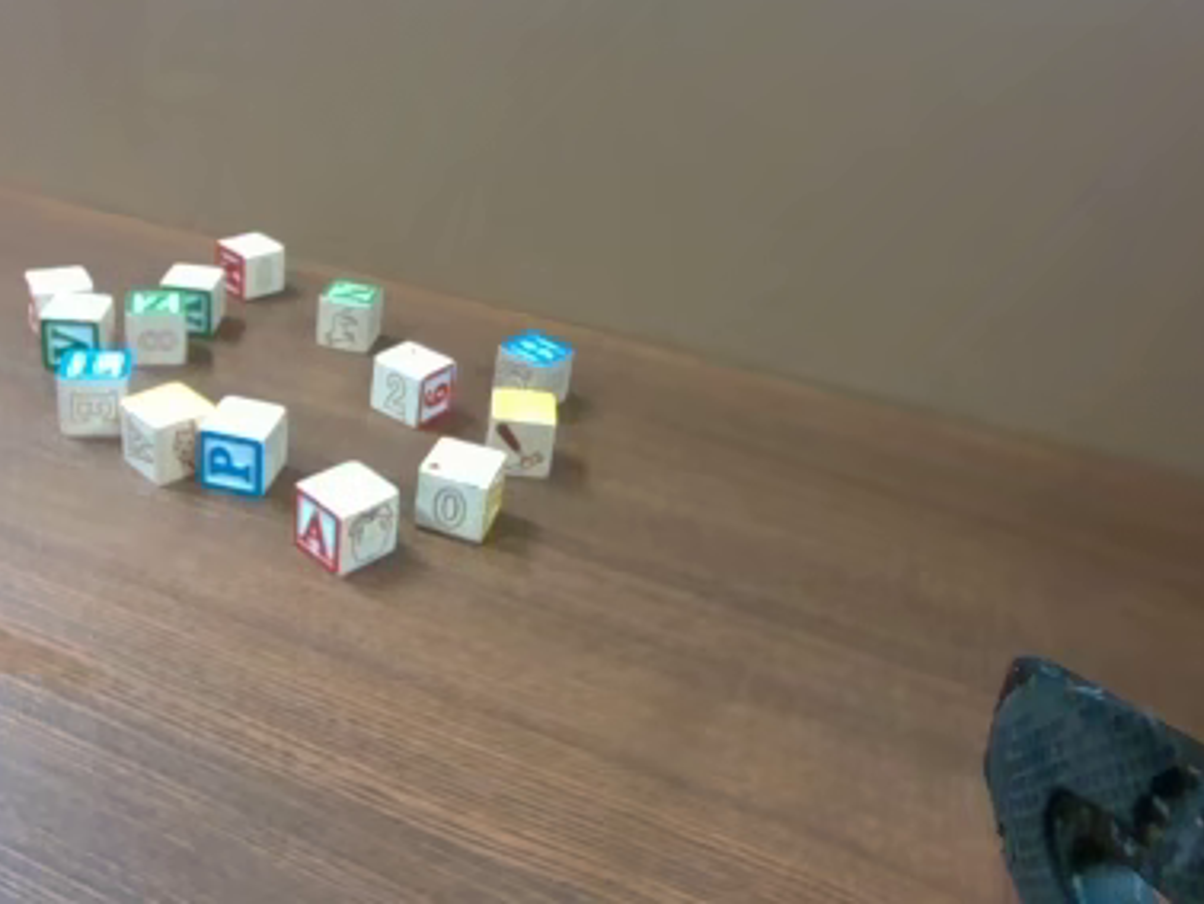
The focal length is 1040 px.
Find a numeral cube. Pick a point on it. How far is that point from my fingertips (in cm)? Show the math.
Where the fingertips would meet: pixel (489, 706), depth ≈ 9.5 cm
Numeral cube: pixel (349, 503), depth ≈ 39.8 cm
Ahead = object depth − fingertip depth = 39.8 − 9.5 = 30.3 cm
Right of the fingertips ≈ -5.4 cm
Down from the fingertips ≈ 3.3 cm
Straight-line distance = √(ahead² + right² + down²) = √(30.3² + (-5.4)² + 3.3²) = 31.0 cm
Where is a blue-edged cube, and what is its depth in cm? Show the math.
Position in the image: (94, 375)
Edges: (95, 352), (95, 436)
Size in the image = 436 − 352 = 84 px
Physical size ≈ 3.8 cm
Distance from the camera = focal length × physical size / size in the image = 1040 × 3.8 / 84 = 47.0 cm
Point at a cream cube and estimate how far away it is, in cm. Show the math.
Position in the image: (461, 477)
Edges: (448, 535), (470, 445)
Size in the image = √((470 − 448)² + (535 − 445)²) = 93 px
Physical size ≈ 3.8 cm
Distance from the camera = focal length × physical size / size in the image = 1040 × 3.8 / 93 = 42.5 cm
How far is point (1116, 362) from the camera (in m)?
0.557
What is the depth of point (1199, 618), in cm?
43.9
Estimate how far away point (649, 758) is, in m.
0.336
